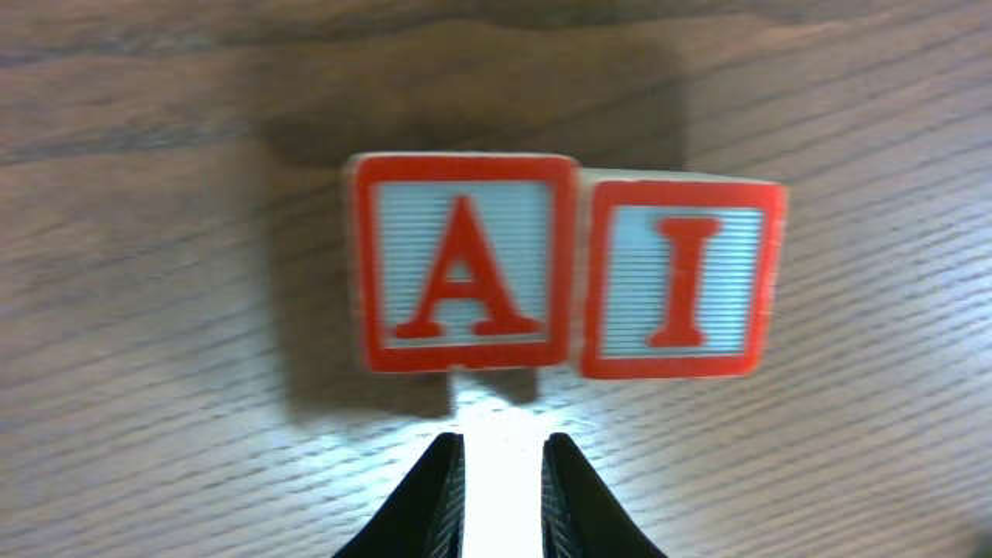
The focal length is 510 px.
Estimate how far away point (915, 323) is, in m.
0.116
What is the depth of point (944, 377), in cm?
12.1
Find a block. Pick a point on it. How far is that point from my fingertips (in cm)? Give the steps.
Where the fingertips would meet: pixel (494, 457), depth ≈ 9.5 cm
Block: pixel (462, 231), depth ≈ 6.7 cm
Forward = object depth − fingertip depth = 6.7 − 9.5 = -2.8 cm
Right of the fingertips ≈ -0.4 cm
Down from the fingertips ≈ -4.0 cm
Total distance = √(forward² + right² + down²) = √((-2.8)² + (-0.4)² + (-4.0)²) = 4.9 cm
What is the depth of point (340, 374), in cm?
10.1
